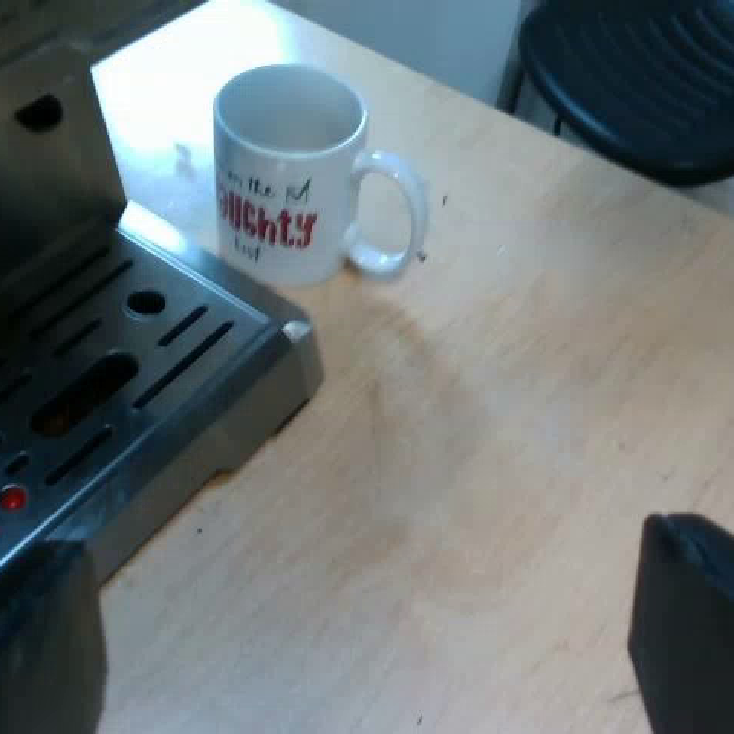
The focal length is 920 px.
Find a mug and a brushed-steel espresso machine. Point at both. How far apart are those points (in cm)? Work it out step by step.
Mug: pixel (292, 159), depth: about 45.6 cm
Brushed-steel espresso machine: pixel (52, 375), depth: about 40.3 cm
Difference across the image: about 14.7 cm
Depth difference = 45.6 - 40.3 = 5.3 cm
Distance = sqrt(difference across the image^2 + depth difference^2) = sqrt(14.7^2 + 5.3^2) = 15.6 cm
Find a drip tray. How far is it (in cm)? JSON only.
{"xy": [130, 373], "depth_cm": 41.7}
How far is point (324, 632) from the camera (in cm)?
40.0
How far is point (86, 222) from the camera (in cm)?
46.1
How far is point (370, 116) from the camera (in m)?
0.64
